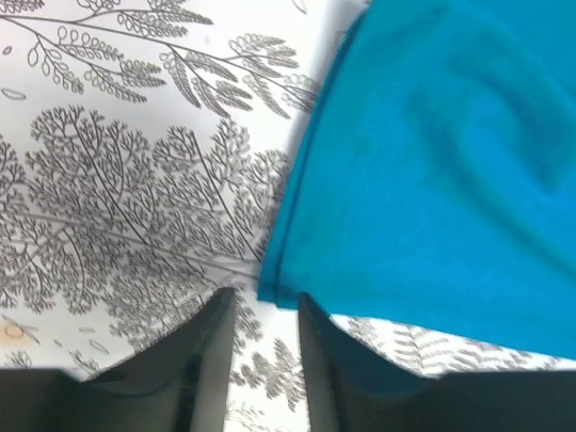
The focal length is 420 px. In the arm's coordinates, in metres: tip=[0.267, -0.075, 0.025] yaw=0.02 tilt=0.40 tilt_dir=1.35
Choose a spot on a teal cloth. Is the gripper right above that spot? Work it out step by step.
Teal cloth: at (449, 206)
Going straight down, the gripper lands at: (260, 282)
Offset right in the picture ≈ 0.067 m
Offset up in the picture ≈ 0.030 m
Picture right, in the arm's axes = (cos(yaw), sin(yaw)) = (cos(0.02), sin(0.02)) = (1.000, 0.020)
Picture up, in the arm's axes = (-sin(yaw), cos(yaw)) = (-0.020, 1.000)
Move = offset right · picture right + offset up · picture up = 0.067 · (1.000, 0.020) + 0.030 · (-0.020, 1.000) = (0.066, 0.031) m
Goal = tip + move = (0.267, -0.075) + (0.066, 0.031) = (0.333, -0.044) m
Length of the move = √(0.066² + 0.031²) = 0.073 m
Lined up (within 0.02 m)? 0.073 ≥ 0.02, so no
